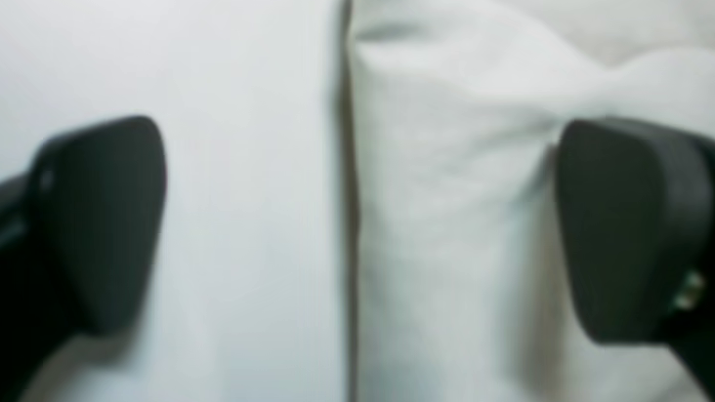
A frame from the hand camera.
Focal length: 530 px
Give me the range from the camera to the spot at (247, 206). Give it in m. 0.121 metres
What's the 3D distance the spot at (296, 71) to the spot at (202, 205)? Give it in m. 0.037 metres
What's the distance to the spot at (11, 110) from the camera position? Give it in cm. 9.9 centimetres
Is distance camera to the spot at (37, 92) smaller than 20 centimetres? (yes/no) yes
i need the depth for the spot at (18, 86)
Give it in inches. 3.9 inches
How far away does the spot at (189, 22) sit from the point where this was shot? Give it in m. 0.110 metres
